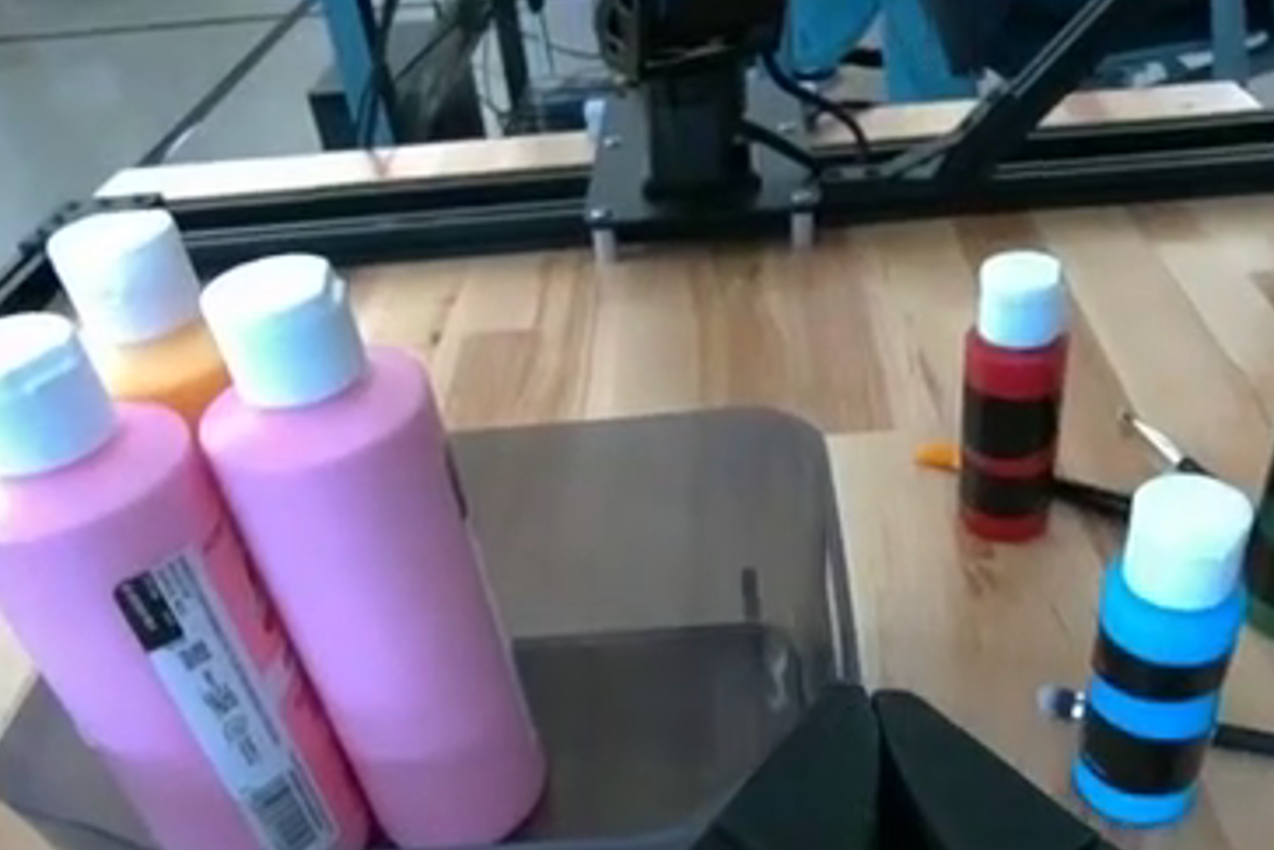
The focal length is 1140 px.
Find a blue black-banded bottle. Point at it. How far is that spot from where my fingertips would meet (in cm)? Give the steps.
Where the fingertips would meet: pixel (875, 763), depth ~ 11.0 cm
Blue black-banded bottle: pixel (1170, 596), depth ~ 26.3 cm
Ahead = object depth - fingertip depth = 26.3 - 11.0 = 15.3 cm
Right of the fingertips ~ 8.3 cm
Down from the fingertips ~ -1.2 cm
Straight-line distance = sqrt(ahead**2 + right**2 + down**2) = sqrt(15.3**2 + 8.3**2 + (-1.2)**2) = 17.4 cm
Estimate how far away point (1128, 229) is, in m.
0.595
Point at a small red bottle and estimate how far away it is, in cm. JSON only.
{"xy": [1016, 344], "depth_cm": 36.0}
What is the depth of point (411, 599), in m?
0.259
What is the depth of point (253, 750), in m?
0.267
